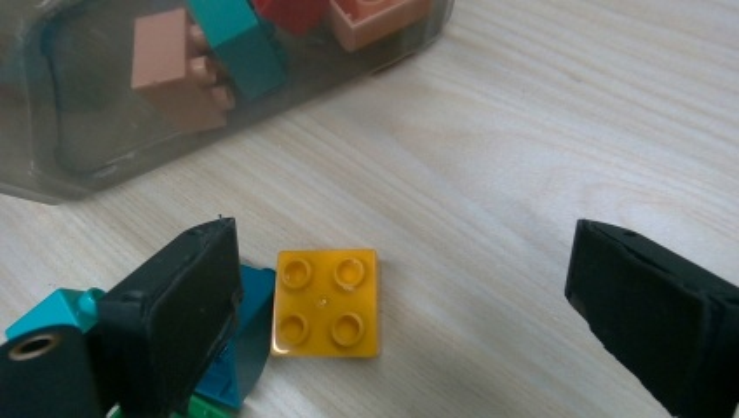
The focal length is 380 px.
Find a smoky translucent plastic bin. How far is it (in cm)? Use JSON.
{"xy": [88, 134], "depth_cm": 16.7}
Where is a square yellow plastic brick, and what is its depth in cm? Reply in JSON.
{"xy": [325, 324], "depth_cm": 11.1}
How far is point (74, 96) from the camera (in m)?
0.177
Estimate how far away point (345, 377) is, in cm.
12.4
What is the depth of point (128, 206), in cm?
15.5
